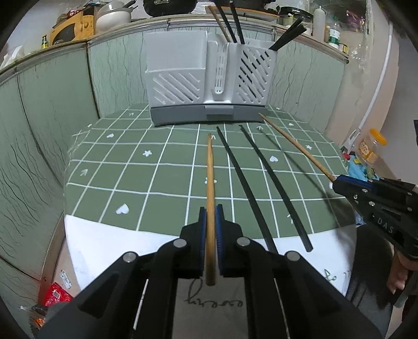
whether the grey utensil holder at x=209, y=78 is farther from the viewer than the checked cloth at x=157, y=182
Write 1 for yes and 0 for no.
1
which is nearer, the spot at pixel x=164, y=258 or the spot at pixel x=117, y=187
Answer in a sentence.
The spot at pixel x=164, y=258 is closest.
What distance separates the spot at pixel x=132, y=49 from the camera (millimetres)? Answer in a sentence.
Its depth is about 504 mm.
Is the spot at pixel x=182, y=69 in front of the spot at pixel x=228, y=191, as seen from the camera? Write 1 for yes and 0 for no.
0
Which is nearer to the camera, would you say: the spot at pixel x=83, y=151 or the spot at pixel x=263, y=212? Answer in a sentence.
The spot at pixel x=263, y=212 sits closer.
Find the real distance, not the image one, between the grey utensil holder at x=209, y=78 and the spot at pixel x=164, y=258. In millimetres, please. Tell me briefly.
~283 mm
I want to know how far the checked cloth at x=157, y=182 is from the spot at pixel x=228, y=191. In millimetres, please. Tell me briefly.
Straight line: 88 mm.
